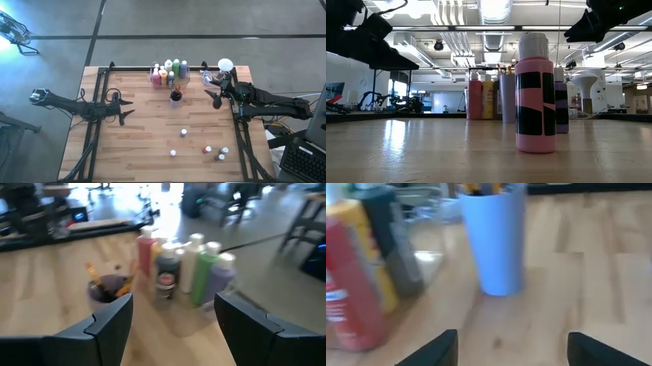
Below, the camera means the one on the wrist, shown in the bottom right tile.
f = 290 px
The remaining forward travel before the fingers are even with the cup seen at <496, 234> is 22.5 cm.
